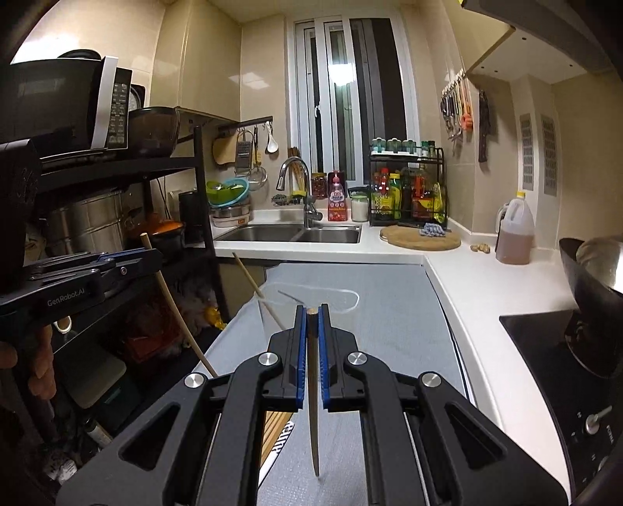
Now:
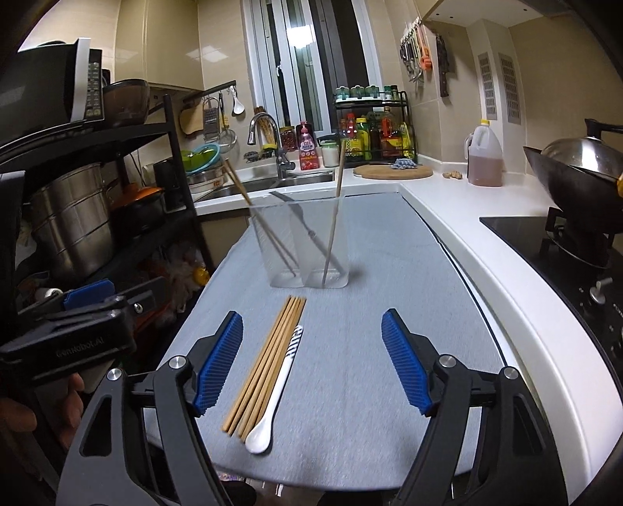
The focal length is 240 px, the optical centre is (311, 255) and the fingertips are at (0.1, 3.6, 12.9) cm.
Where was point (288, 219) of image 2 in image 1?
[293, 307]
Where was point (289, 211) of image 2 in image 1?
[295, 301]
